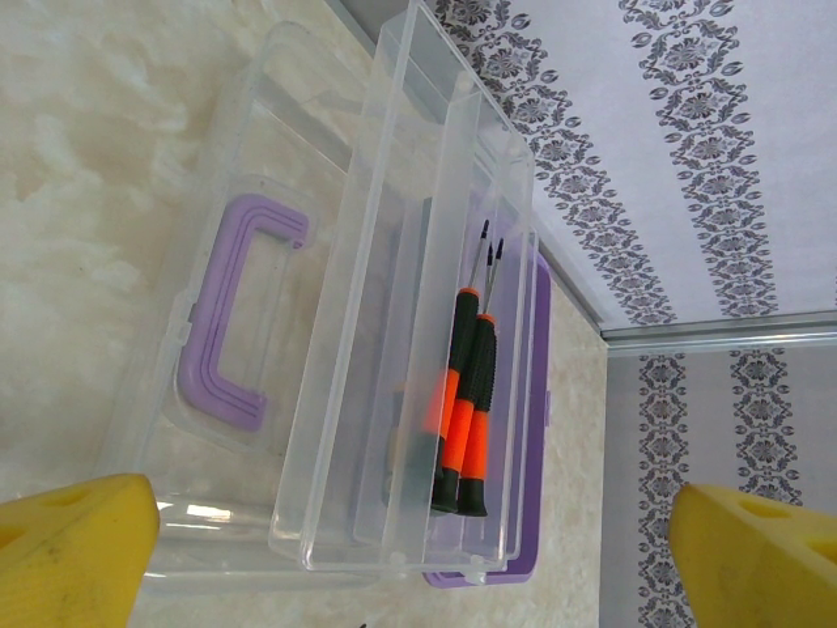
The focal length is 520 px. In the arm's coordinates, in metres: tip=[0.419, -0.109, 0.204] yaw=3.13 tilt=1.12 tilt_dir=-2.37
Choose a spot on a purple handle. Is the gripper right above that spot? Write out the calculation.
Purple handle: at (233, 404)
Spot straight below the gripper: (17, 467)
Gap right in the image ≈ 0.091 m
Gap up in the image ≈ 0.030 m
Image right, in the arm's axes = (cos(yaw), sin(yaw)) = (cos(3.13), sin(3.13)) = (-1.000, 0.012)
Image up, in the arm's axes = (-sin(yaw), cos(yaw)) = (-0.012, -1.000)
Move = gap right × image right + gap up × image up = 0.091 × (-1.000, 0.012) + 0.030 × (-0.012, -1.000) = (-0.091, -0.029) m
New position = tip + move = (0.419, -0.109) + (-0.091, -0.029) = (0.328, -0.138) m
Distance to move = √((-0.091)² + (-0.029)²) = 0.096 m
Lined up (within 0.02 m)? 0.096 ≥ 0.02, so no
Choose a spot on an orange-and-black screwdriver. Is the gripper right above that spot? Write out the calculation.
Orange-and-black screwdriver: at (466, 310)
Spot straight below the gripper: (17, 467)
Gap right in the image ≈ 0.132 m
Gap up in the image ≈ 0.074 m
Image right, in the arm's axes = (cos(yaw), sin(yaw)) = (cos(3.13), sin(3.13)) = (-1.000, 0.012)
Image up, in the arm's axes = (-sin(yaw), cos(yaw)) = (-0.012, -1.000)
Move = gap right × image right + gap up × image up = 0.132 × (-1.000, 0.012) + 0.074 × (-0.012, -1.000) = (-0.133, -0.072) m
New position = tip + move = (0.419, -0.109) + (-0.133, -0.072) = (0.286, -0.181) m
Distance to move = √((-0.133)² + (-0.072)²) = 0.151 m
Lined up (within 0.02 m)? 0.151 ≥ 0.02, so no
